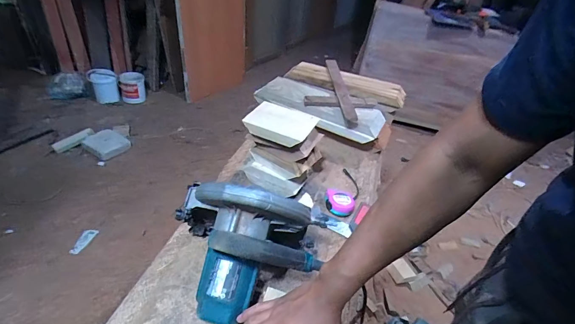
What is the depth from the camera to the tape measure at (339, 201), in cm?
79.5
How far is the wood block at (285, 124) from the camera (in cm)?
76.8
